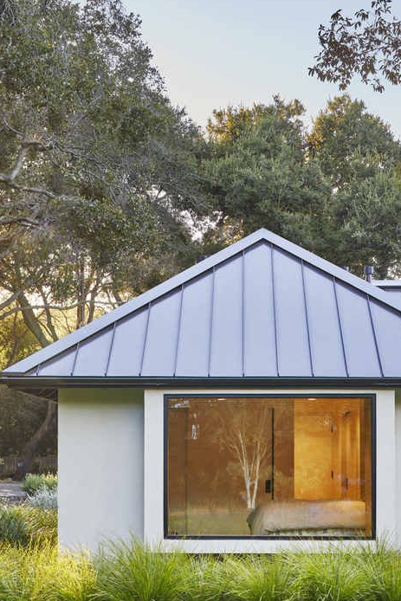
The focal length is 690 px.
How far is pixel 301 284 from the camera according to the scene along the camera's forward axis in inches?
387

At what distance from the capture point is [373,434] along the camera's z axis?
872 cm

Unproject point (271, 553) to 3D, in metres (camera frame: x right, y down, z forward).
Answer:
(0.86, 3.06, 8.55)

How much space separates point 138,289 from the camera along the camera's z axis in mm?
26720

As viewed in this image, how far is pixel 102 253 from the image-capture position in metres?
14.7

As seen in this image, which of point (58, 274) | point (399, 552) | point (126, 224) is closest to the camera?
point (399, 552)

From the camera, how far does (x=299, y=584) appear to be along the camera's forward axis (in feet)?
23.5

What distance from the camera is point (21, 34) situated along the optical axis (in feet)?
38.4

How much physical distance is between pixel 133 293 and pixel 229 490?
18.8 metres

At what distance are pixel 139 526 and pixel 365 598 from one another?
9.54 ft

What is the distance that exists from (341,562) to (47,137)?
10.9 meters

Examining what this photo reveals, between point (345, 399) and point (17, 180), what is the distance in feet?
31.3

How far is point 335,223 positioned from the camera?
27930 mm

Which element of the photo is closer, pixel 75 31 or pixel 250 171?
pixel 75 31

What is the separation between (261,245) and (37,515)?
18.6 feet

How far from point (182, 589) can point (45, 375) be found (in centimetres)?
291

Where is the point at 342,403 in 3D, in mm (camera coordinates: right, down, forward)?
(1861, 1351, 9196)

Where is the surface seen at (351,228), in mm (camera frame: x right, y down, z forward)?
(5779, -2787, 26592)

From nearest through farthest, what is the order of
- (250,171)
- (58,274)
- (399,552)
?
(399,552), (58,274), (250,171)

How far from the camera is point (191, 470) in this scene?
351 inches

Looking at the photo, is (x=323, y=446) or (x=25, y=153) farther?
(x=25, y=153)

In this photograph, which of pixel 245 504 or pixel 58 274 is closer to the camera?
pixel 245 504

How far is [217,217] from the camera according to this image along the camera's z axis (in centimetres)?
2817
